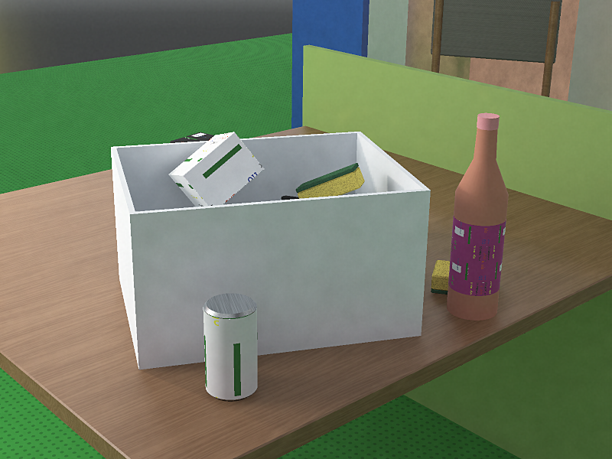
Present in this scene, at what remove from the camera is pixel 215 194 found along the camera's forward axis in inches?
51.66

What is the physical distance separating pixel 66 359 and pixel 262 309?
27.3cm

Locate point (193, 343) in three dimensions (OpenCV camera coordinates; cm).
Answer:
(-14.9, 15.1, 125.6)

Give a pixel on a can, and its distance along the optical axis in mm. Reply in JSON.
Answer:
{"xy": [230, 346], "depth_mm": 1146}

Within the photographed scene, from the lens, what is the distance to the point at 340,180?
1.36m

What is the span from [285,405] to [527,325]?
1.450 ft

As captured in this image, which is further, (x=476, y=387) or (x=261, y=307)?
(x=476, y=387)

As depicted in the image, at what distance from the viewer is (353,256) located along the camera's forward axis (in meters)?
1.27

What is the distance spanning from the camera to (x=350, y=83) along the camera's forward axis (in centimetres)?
223.6

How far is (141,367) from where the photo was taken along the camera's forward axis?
4.097 feet

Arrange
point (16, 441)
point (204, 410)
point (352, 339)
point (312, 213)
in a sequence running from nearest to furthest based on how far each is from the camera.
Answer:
1. point (204, 410)
2. point (312, 213)
3. point (352, 339)
4. point (16, 441)

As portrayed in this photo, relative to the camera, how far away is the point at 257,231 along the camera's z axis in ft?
4.01

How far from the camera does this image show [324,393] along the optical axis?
1.20 m

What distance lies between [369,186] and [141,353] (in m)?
0.47

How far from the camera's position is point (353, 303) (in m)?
1.30

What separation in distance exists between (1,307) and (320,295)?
49.5 cm

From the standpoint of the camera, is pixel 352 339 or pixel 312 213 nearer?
pixel 312 213

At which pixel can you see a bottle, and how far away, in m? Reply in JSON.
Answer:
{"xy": [478, 230], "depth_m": 1.344}

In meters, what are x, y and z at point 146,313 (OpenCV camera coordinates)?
(-0.207, 0.109, 1.222)
